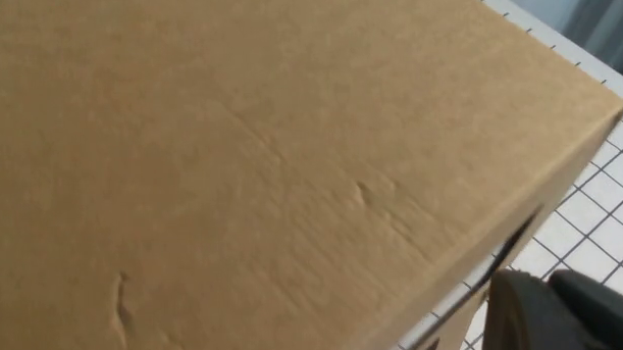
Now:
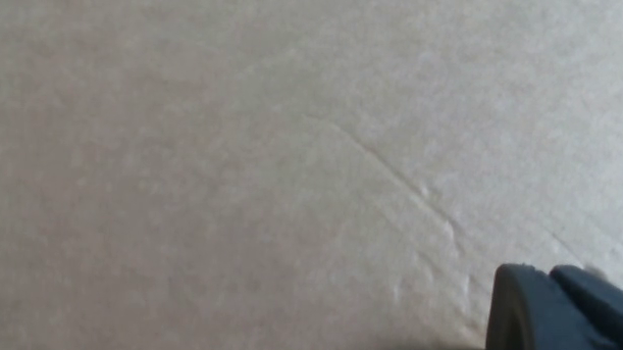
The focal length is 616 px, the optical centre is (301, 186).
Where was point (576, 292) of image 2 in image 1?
on the gripper
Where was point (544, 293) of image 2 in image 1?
on the gripper
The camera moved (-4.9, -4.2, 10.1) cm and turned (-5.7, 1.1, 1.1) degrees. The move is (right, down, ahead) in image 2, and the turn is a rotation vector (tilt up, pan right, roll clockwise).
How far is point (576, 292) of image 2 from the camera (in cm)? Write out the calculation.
Match in image 1: it moves with the camera, so can't triangulate
Estimated depth ~ 9.0 cm
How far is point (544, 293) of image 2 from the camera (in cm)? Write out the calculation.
Match in image 1: it moves with the camera, so can't triangulate
Estimated depth ~ 8.8 cm
